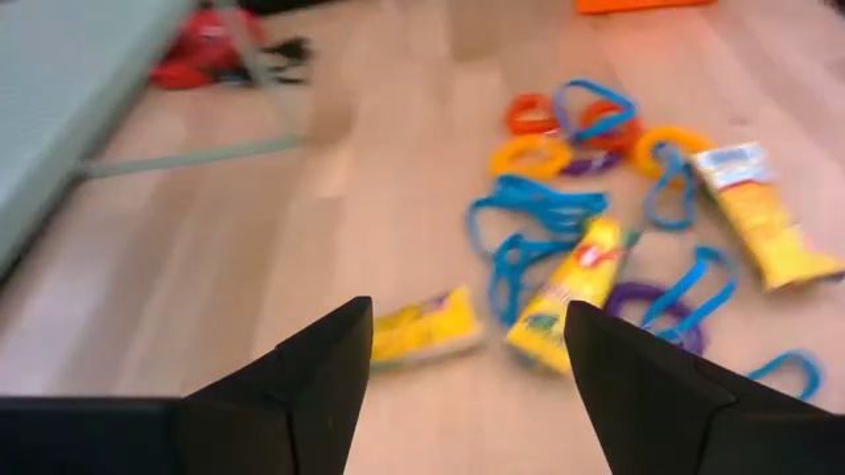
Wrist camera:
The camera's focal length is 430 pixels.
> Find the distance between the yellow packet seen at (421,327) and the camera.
22.9 cm.
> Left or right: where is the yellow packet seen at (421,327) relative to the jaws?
Left.
